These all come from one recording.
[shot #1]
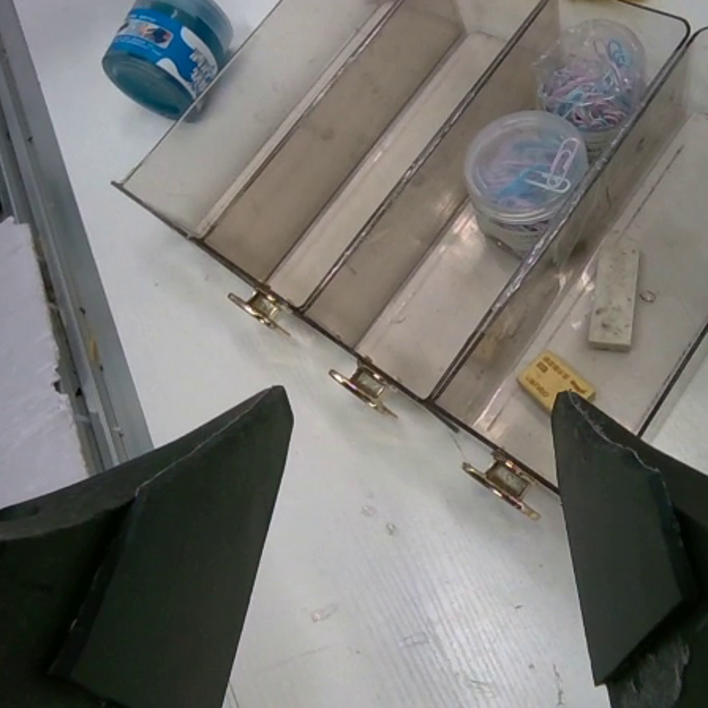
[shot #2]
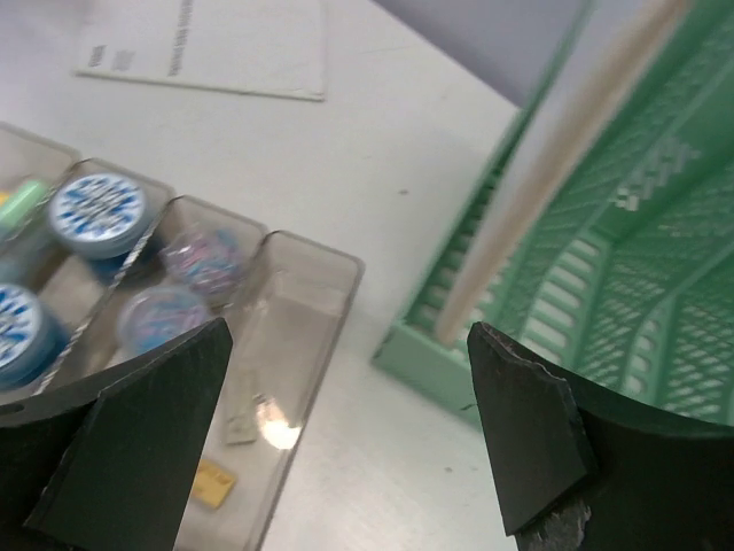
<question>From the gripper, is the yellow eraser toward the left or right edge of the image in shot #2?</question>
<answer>left</answer>
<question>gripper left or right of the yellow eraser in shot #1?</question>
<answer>left</answer>
